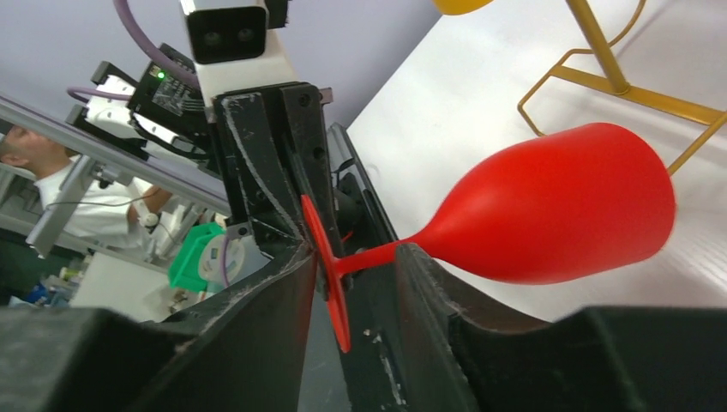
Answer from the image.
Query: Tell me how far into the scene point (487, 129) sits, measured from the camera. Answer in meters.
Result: 0.457
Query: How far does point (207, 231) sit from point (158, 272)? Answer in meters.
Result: 2.110
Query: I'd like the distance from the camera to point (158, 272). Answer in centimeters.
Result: 271.3
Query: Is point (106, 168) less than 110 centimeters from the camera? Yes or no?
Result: Yes.
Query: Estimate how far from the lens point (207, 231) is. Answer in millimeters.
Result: 962
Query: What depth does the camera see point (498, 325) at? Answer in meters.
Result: 0.065
